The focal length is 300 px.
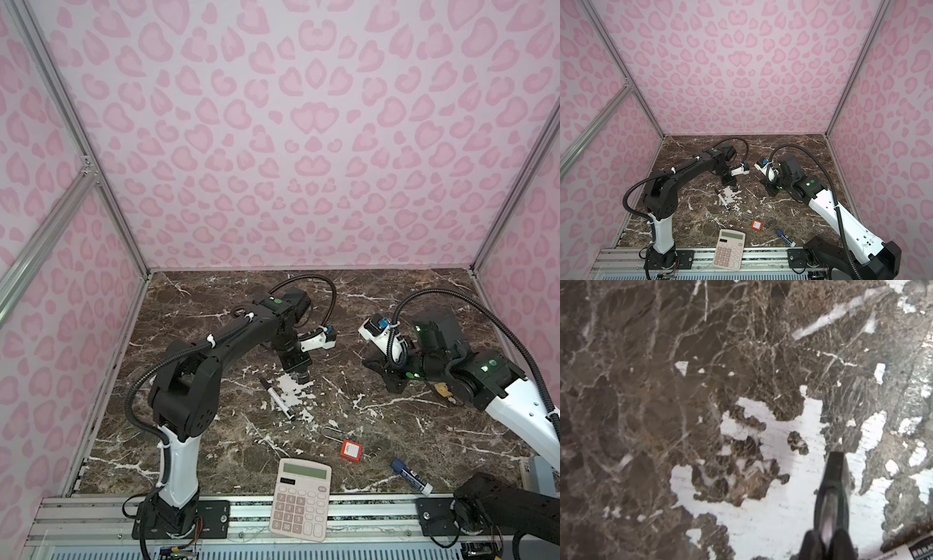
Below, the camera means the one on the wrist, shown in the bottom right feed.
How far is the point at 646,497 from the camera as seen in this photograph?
0.183 meters

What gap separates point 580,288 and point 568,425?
2.45 inches

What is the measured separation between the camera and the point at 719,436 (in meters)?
0.170

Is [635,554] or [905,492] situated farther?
[635,554]

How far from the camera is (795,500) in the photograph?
0.177 metres

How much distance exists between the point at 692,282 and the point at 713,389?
50 millimetres

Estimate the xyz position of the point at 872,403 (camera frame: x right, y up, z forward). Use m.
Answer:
(0.070, 0.008, 0.158)

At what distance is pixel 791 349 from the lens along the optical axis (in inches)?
6.07

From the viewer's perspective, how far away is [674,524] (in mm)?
186

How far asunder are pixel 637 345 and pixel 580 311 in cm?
2.8

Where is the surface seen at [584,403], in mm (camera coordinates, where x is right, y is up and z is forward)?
(-75, 9, 172)

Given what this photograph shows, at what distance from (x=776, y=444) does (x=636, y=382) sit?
0.075m

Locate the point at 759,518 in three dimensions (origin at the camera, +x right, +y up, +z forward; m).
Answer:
(0.010, -0.051, 0.182)

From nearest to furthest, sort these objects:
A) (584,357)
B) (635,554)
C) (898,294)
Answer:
(898,294) < (584,357) < (635,554)

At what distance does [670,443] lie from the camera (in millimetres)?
174

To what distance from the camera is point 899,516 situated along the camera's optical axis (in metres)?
0.175

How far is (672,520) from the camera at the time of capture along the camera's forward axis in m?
0.185

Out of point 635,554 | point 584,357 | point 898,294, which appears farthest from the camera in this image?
point 635,554

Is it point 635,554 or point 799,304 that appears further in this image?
point 635,554

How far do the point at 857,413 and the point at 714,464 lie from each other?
82 mm

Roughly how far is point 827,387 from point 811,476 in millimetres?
49

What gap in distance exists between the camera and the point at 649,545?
0.190m
